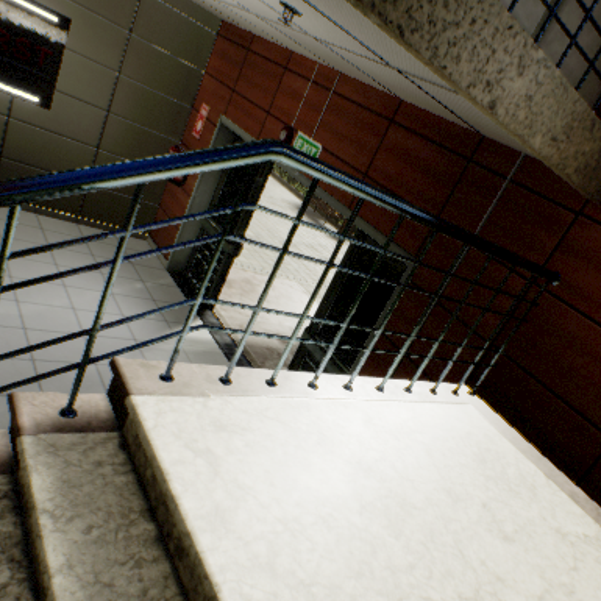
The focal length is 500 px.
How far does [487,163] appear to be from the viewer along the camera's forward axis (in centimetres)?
363

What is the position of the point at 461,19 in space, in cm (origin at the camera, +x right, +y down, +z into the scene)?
(59, -99, 185)

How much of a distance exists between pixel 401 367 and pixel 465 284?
0.84m

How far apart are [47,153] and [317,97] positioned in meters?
3.86

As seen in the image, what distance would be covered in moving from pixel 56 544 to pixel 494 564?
58.8 inches

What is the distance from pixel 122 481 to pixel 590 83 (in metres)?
3.13

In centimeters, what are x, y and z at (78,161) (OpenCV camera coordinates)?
(-289, -179, 742)

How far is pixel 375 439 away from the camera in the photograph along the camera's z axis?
88.2 inches

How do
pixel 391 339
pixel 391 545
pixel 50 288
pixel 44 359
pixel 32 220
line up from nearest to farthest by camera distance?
1. pixel 391 545
2. pixel 391 339
3. pixel 44 359
4. pixel 50 288
5. pixel 32 220

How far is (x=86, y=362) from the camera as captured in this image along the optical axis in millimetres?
1805

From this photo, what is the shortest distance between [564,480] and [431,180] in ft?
8.06

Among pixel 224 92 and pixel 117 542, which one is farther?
pixel 224 92

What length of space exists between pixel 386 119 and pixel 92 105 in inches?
172

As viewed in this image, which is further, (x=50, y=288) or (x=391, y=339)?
(x=50, y=288)

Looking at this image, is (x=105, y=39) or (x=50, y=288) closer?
(x=50, y=288)

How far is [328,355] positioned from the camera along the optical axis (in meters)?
2.38

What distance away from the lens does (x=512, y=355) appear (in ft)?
10.5

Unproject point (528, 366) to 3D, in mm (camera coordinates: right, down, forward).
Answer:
(1508, 434, 3091)

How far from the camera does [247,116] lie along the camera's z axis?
21.3 feet

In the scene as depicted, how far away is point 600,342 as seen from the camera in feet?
9.07

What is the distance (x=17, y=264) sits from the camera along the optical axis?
602 centimetres

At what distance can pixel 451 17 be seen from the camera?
1826 mm

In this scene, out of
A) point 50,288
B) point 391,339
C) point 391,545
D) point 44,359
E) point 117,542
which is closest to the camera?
point 117,542
